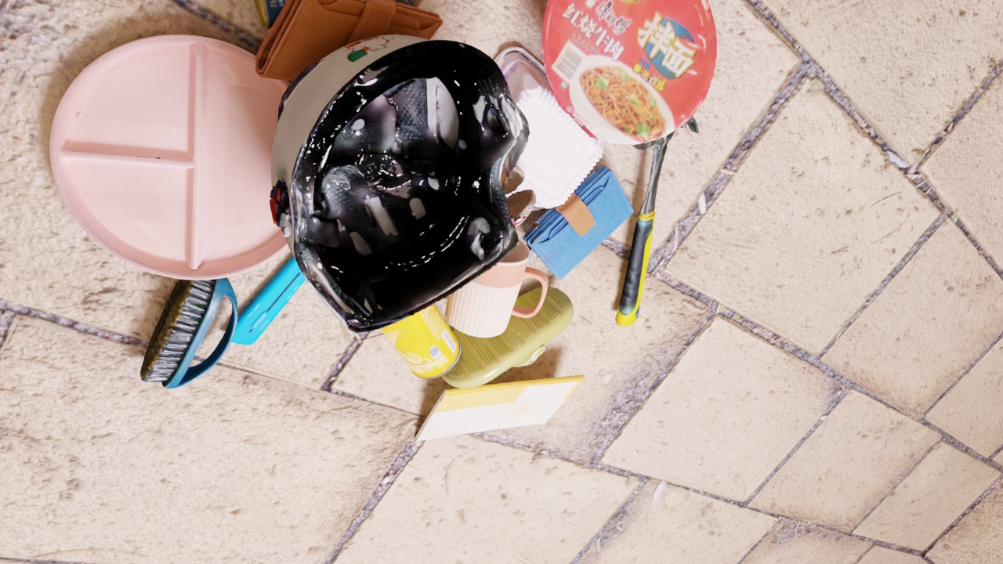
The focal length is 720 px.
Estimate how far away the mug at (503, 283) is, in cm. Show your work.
Edges: (458, 331), (539, 269)
True size ≈ 12.0 cm
Apparent size = sqrt((539 - 458)^2 + (331 - 269)^2) = 102 px
Distance from the camera = focal length * true size / apparent size = 720 * 12.0 / 102 = 84.7 cm
